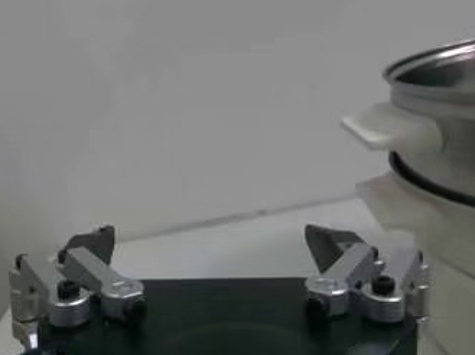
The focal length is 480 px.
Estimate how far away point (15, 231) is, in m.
0.716
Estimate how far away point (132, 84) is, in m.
0.670
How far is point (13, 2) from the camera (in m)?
0.649
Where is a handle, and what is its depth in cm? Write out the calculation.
Pixel: (391, 130)
Edges: (345, 126), (438, 126)
Apparent size = 438 - 345 = 93 px
Physical size ~ 6.5 cm
Distance = focal length * physical size / apparent size = 480 * 6.5 / 93 = 33.5 cm
